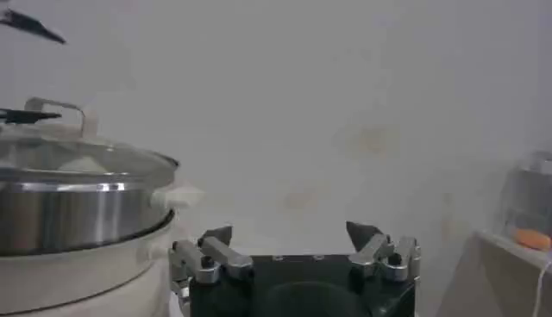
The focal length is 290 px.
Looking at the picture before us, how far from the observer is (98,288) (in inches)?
11.18

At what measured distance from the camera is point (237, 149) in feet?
2.24

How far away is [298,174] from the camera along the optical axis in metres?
0.67

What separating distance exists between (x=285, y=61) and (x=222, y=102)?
0.18 metres

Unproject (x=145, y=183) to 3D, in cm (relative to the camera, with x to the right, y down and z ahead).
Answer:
(-14.8, 2.2, 31.3)

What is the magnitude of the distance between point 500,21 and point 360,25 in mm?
295

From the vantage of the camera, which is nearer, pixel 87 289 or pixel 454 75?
pixel 87 289

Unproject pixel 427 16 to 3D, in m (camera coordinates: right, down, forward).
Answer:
(0.322, -0.321, 0.616)

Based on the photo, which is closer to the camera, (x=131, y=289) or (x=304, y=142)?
(x=131, y=289)

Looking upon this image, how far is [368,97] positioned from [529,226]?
0.47m

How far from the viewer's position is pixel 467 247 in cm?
66.6

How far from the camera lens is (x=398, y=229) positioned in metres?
0.67

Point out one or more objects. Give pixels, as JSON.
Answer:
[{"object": "cover", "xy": [82, 163]}]

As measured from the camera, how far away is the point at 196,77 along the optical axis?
27.11 inches

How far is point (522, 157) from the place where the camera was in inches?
24.91

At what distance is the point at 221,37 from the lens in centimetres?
66.2

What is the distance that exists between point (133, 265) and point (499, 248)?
0.69 m

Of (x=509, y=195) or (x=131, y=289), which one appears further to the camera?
(x=509, y=195)
